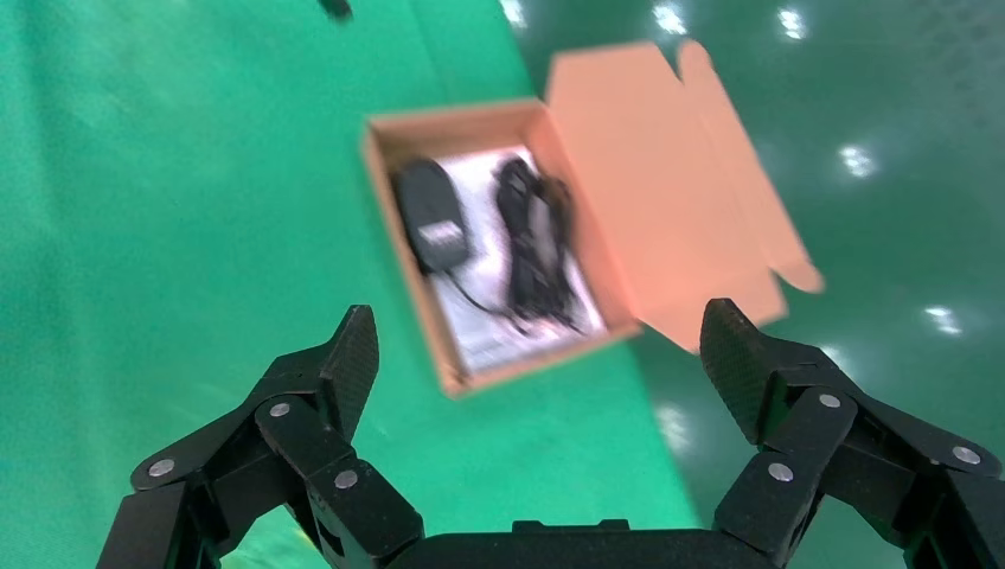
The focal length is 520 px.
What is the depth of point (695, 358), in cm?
54.7
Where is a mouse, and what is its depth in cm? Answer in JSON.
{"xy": [427, 198], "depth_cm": 46.8}
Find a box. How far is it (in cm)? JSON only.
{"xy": [685, 237], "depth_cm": 52.0}
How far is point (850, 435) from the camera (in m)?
0.10
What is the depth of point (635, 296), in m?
0.48
